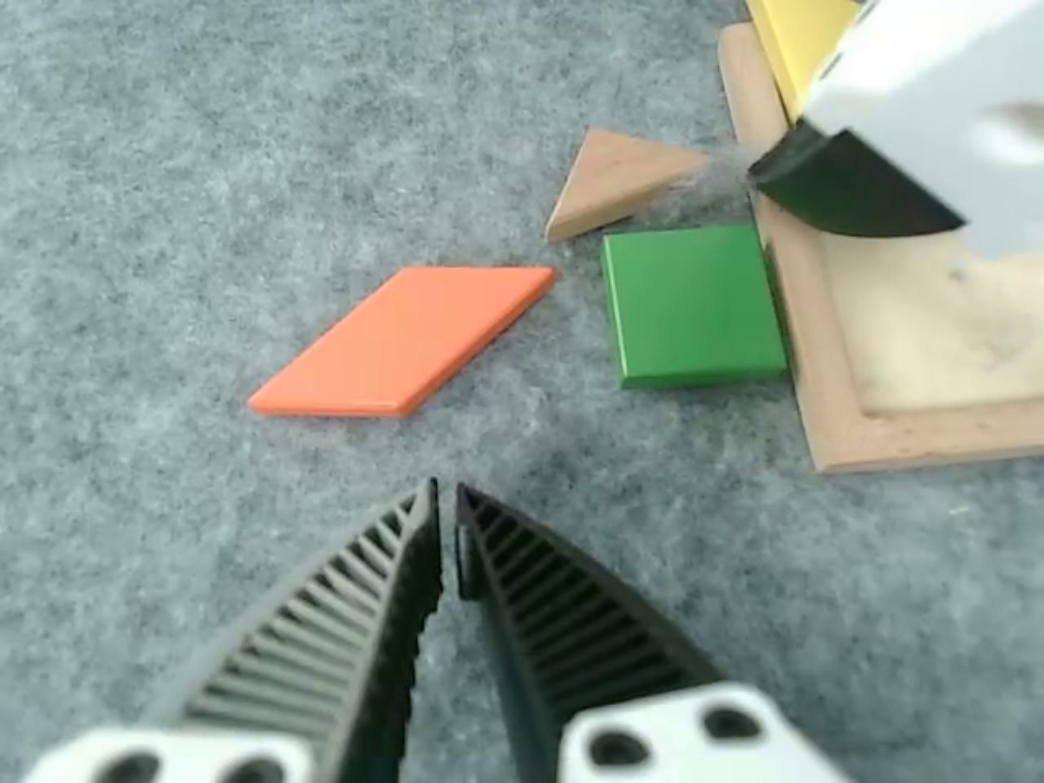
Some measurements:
**Question:** In the real world, how wide is the green square located at (694, 304), in centimeters?
**Answer:** To fit around the green square located at (694, 304), the fingers should spread 3.3 cm.

**Question:** How far off is the orange parallelogram located at (405, 338) from whoever took this picture, in centimeters?
**Answer:** The camera's distance to the orange parallelogram located at (405, 338) comes out to 15.7 cm.

